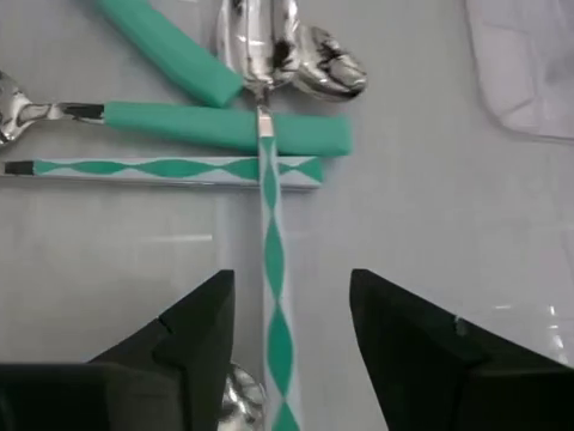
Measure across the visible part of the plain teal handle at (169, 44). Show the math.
True size ≈ 1.8 cm
Opposite edges: (155, 63), (181, 31)
Size in the image = √((181 − 155)² + (63 − 31)²) = 41 px
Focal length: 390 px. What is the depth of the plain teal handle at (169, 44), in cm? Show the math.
Depth = focal length × true size ÷ size in the image = 390 × 1.8 ÷ 41 = 17.1 cm
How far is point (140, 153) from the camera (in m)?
0.163
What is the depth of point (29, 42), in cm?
16.2
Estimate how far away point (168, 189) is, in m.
0.165
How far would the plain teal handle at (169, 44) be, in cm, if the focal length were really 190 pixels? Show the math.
Depth = focal length × true size ÷ size in the image = 190 × 1.8 ÷ 41 = 8.3 cm
